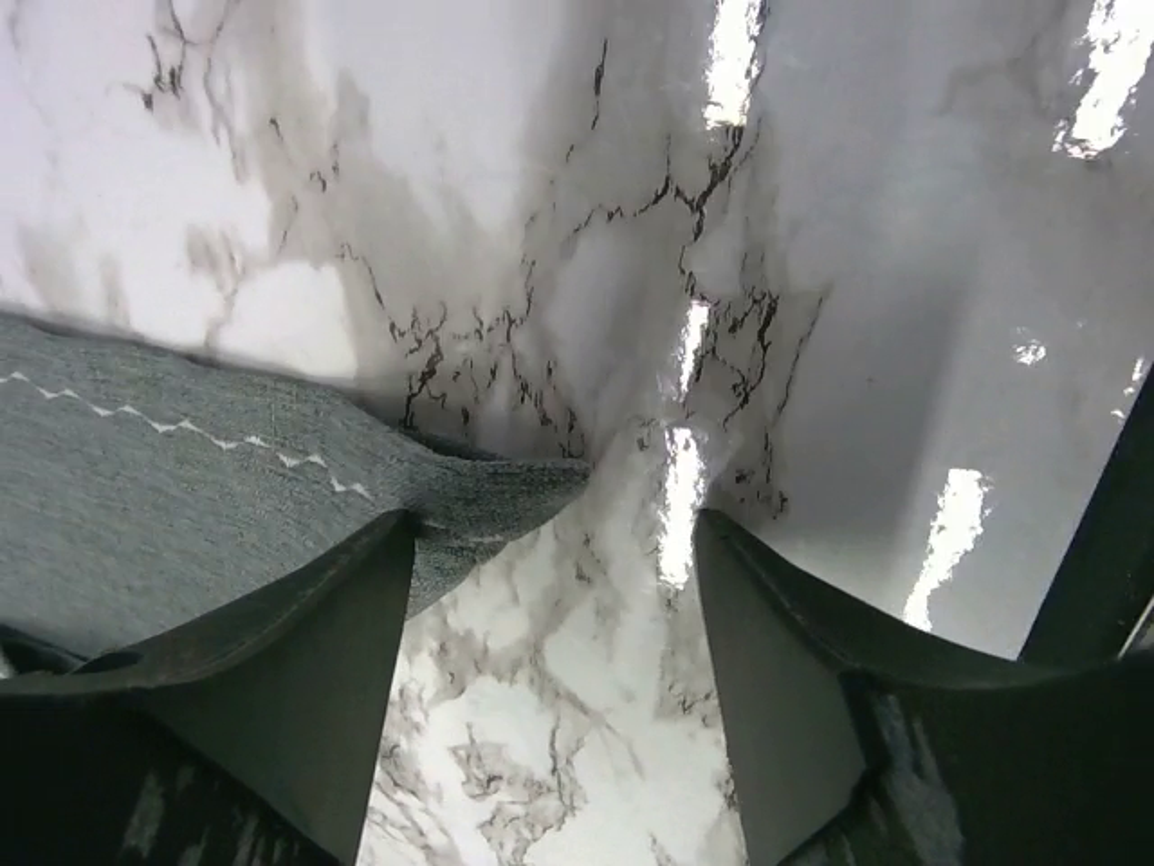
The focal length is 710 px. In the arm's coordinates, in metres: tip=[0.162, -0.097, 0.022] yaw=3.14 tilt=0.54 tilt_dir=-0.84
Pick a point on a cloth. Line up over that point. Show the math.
Cloth: pixel (170, 482)
Where the gripper would land: (572, 504)
Offset right in the image ≈ -0.129 m
Offset up in the image ≈ -0.021 m (as if seen from straight overhead; perspective puts the point's pixel above the landing spot)
Image right, in the arm's axes = (cos(yaw), sin(yaw)) = (cos(3.14), sin(3.14)) = (-1.000, 0.002)
Image up, in the arm's axes = (-sin(yaw), cos(yaw)) = (-0.002, -1.000)
Move = offset right · image right + offset up · image up = -0.129 · (-1.000, 0.002) + (-0.021) · (-0.002, -1.000) = (0.129, 0.021) m
Target = tip + move = (0.162, -0.097) + (0.129, 0.021) = (0.291, -0.076) m
Distance to move = √(0.129² + 0.021²) = 0.131 m
Lined up before the move (within 0.02 m)? 0.131 ≥ 0.02, so no
